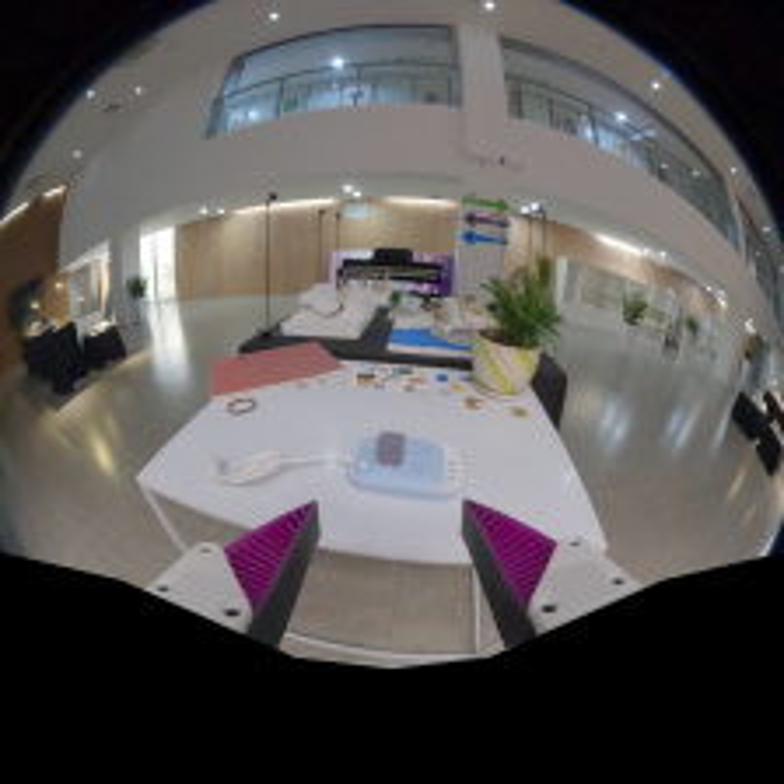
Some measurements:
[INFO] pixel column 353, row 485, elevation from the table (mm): 0
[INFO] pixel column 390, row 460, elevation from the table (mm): 38
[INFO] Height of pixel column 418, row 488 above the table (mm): 18
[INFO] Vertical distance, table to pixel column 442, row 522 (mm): 0
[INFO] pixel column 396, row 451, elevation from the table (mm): 53
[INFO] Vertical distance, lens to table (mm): 340
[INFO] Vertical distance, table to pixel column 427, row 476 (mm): 28
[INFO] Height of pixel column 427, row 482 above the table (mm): 25
